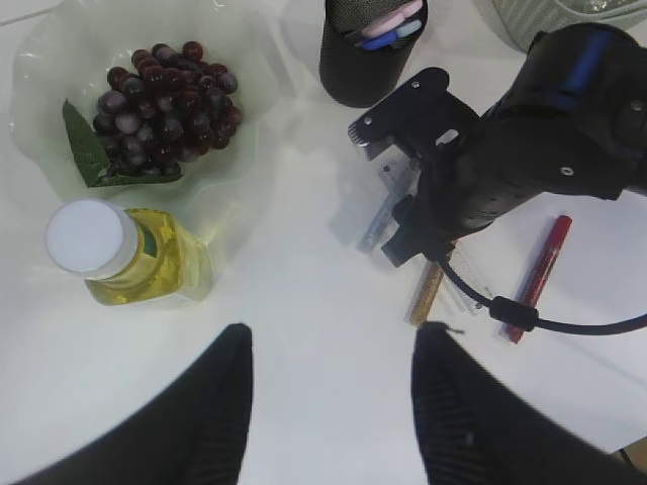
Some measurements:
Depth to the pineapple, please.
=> I'd need a view that shows the pineapple, and this one doesn't.
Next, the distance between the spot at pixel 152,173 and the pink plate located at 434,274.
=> I'd need a view that shows the pink plate, and this one doesn't.
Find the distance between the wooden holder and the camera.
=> This photo doesn't show any wooden holder.
